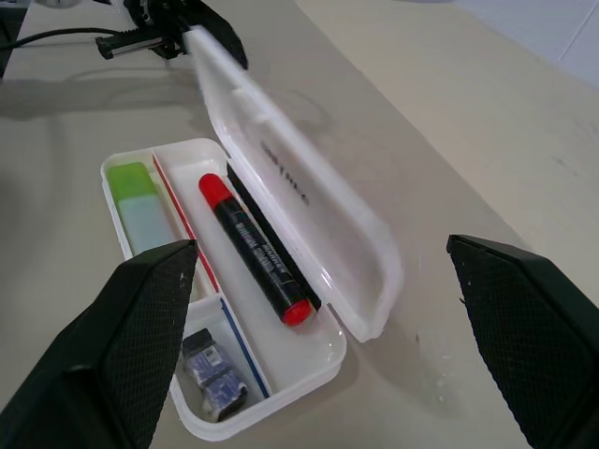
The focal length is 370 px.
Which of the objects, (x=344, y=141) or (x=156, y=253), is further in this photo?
(x=344, y=141)

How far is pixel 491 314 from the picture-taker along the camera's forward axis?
8.2cm

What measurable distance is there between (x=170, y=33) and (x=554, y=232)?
339 millimetres

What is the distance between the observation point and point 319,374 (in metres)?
0.183

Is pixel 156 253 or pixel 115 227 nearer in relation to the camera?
pixel 156 253

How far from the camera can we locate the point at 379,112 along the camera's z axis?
38.6 centimetres

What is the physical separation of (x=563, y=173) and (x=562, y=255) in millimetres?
121

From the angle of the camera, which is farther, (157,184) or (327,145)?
(327,145)

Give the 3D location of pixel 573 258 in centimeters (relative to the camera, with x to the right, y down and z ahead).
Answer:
(21.4, 2.7, 28.1)

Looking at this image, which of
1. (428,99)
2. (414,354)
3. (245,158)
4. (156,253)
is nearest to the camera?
(156,253)

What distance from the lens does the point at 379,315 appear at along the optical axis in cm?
18.7

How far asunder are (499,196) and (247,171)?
0.727ft

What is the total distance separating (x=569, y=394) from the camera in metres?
0.060

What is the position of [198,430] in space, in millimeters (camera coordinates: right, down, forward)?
(-43, 93, 164)

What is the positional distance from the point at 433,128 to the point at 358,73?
0.122 meters

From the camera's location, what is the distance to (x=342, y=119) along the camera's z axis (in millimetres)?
367

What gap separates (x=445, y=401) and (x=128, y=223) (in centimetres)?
20.7

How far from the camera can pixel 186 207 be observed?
254 millimetres

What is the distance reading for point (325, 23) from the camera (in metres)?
0.530

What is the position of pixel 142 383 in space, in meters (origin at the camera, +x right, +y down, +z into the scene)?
(-0.028, 0.029, 0.067)

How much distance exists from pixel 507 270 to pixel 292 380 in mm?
137

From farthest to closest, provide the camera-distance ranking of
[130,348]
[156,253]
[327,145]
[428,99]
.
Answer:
[428,99]
[327,145]
[156,253]
[130,348]

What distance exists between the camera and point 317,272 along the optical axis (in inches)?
8.56
